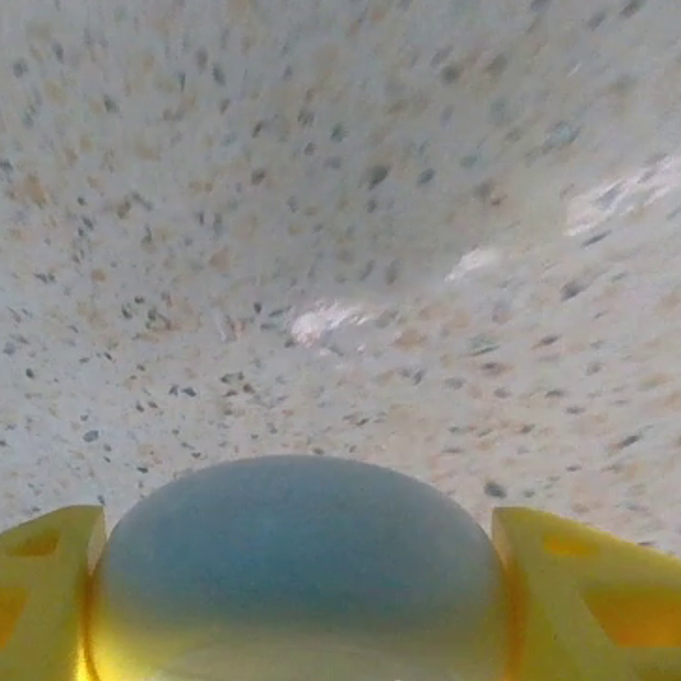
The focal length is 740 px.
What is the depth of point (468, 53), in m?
0.113
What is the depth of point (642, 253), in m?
0.122
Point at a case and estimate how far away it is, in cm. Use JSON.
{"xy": [300, 582], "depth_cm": 7.3}
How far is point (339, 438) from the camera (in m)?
0.154
